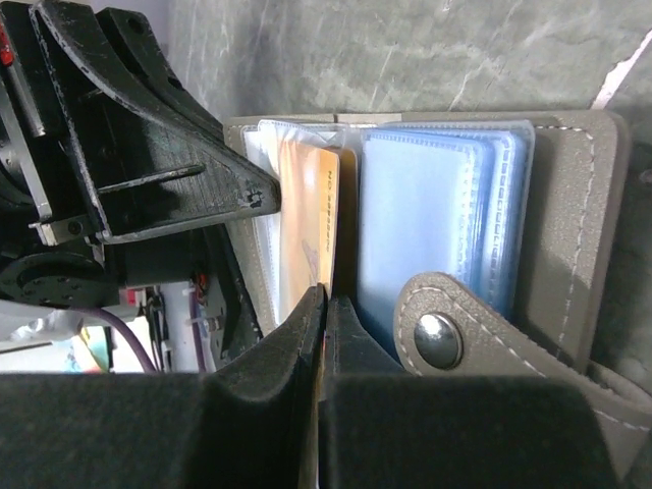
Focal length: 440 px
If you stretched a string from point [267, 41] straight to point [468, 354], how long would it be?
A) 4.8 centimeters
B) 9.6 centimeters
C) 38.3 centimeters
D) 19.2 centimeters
D
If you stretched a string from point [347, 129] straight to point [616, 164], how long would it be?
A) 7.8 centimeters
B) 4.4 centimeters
A
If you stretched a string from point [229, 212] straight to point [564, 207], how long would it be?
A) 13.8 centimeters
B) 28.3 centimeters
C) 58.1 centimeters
A
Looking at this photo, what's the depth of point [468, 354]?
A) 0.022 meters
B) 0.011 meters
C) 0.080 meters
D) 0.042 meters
C
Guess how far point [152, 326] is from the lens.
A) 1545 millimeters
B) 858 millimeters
B
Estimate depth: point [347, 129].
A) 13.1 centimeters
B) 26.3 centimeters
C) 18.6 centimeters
A
